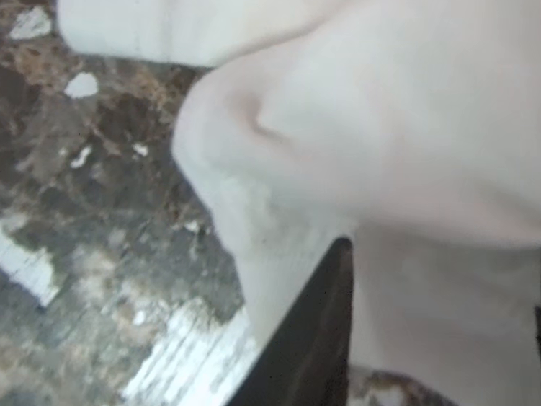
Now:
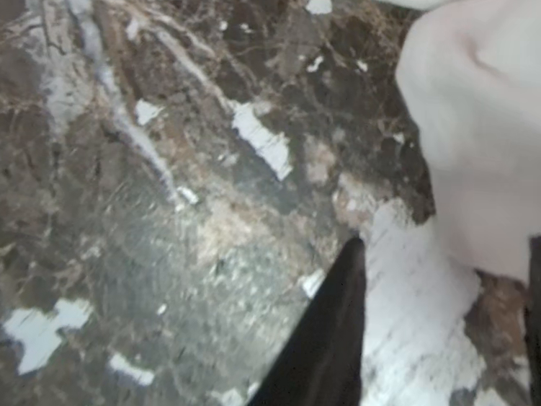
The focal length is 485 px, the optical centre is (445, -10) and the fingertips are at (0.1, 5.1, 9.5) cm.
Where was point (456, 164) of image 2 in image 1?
[255, 245]
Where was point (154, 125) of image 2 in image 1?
out of view
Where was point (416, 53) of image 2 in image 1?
[190, 126]
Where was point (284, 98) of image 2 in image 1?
[43, 205]
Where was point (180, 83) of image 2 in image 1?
out of view
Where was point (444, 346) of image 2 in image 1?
out of view
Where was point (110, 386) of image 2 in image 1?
out of view
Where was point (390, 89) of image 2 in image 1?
[174, 171]
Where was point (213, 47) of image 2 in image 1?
out of view
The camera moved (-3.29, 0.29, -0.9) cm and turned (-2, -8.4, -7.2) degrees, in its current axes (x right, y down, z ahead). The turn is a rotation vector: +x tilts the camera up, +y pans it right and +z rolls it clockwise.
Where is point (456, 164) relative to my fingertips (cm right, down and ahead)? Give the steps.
Match in image 1: (255, 245)
Lens distortion: small
Without the rotation = (255, 245) rotated by (2, 8.4, 7.2) degrees = (308, 193)
Parallax in x = 308 - 456 = -148 px
Pixels from centre = 308 - 445 = -137 px
Depth = (focal length * move right - pixels from centre * move ahead) / parallax = (485 * (-3.29) - (-137) * (-0.9)) / (-148) = (-1595.65 - 123.3) / (-148) = -1718.95 / (-148) = 11.6 cm
Right of the camera ~ 0.3 cm
Down from the camera ~ 3.9 cm
Offset = (right, down, depth) - fingertips = (0.3, 3.9, 11.6) - (0.1, 5.1, 9.5) = (0.2, -1.2, 2.1) cm
Would closing now pinch that exact spot? no
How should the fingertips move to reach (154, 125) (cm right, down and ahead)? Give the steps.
Match in image 1: out of view, so can't triangulate
Estimated depth ~ 12.6 cm
Right of the camera ~ -7.6 cm
Down from the camera ~ 3.3 cm
Offset = (right, down, depth) - fingertips = (-7.6, 3.3, 12.6) - (0.1, 5.1, 9.5) = (-7.7, -1.8, 3.1) cm
Would closing now pinch that exact spot? no
